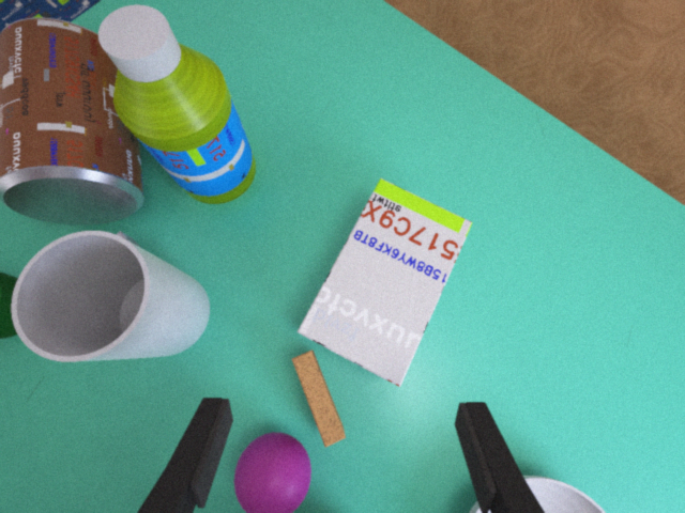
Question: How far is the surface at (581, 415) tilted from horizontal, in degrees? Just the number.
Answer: 0

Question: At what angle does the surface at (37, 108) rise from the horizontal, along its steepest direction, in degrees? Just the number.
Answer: 7

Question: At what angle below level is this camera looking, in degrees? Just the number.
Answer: 75

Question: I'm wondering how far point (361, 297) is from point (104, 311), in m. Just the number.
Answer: 0.158

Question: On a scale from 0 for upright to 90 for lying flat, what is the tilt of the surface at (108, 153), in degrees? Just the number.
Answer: 32

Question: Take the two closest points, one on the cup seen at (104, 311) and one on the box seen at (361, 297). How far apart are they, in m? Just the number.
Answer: 0.065

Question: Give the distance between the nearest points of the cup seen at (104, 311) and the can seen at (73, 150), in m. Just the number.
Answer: 0.043

